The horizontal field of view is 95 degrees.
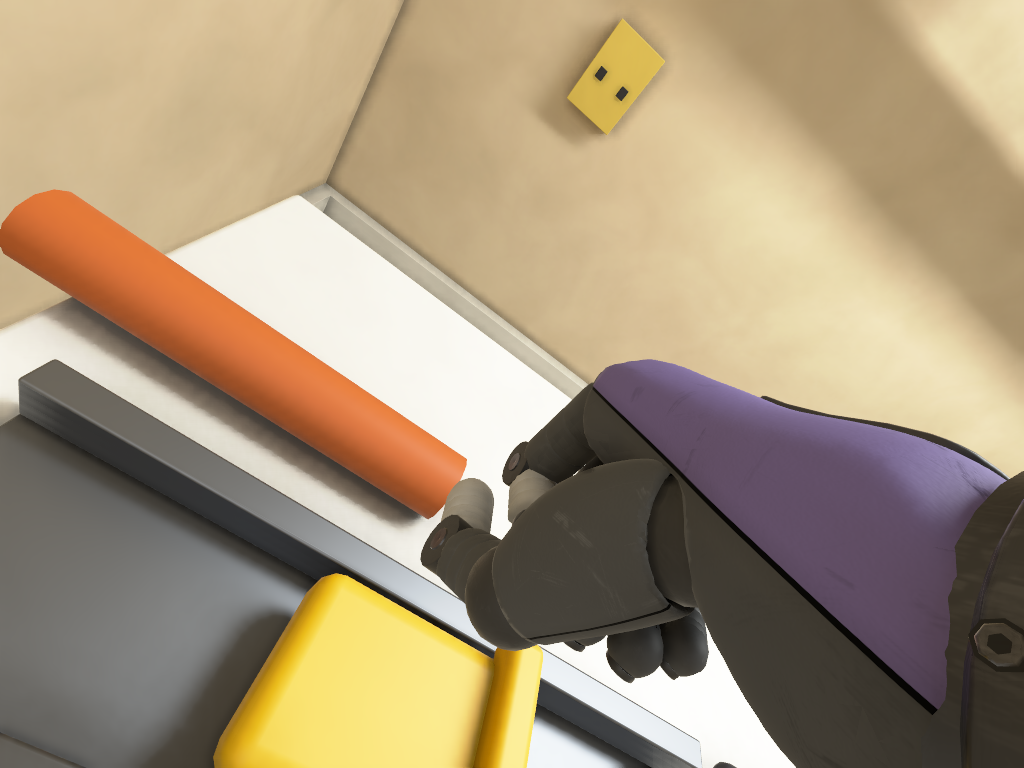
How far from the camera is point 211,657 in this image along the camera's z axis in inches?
9.38

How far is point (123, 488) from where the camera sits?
0.847ft

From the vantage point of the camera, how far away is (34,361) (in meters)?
0.284

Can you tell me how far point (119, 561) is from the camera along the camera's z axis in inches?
9.41

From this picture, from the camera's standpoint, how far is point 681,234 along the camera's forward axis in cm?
160.4

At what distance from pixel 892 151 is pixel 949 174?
0.178 m

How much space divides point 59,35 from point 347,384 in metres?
0.721

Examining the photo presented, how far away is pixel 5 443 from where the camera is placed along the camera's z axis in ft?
0.787

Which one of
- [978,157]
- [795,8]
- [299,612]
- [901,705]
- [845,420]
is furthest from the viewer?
[978,157]

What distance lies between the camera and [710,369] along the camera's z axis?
1875 millimetres

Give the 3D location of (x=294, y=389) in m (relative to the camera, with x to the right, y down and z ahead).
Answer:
(-0.148, 0.004, 0.321)

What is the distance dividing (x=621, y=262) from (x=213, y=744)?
66.40 inches

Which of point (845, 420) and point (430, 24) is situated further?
point (430, 24)

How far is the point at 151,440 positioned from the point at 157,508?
4.1 centimetres

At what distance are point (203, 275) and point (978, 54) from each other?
1812mm

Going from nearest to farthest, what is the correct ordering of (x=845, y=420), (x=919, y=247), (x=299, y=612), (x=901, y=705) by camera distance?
(x=901, y=705), (x=845, y=420), (x=299, y=612), (x=919, y=247)

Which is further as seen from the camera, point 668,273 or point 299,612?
point 668,273

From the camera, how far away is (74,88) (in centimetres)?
69.0

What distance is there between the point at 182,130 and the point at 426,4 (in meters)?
0.854

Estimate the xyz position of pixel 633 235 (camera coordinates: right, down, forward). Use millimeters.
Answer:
(420, -514, 1639)

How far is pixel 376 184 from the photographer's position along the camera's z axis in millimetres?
1725

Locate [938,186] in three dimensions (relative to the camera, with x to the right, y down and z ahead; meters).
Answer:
(1.240, -0.574, 1.377)

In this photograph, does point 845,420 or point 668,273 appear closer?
point 845,420
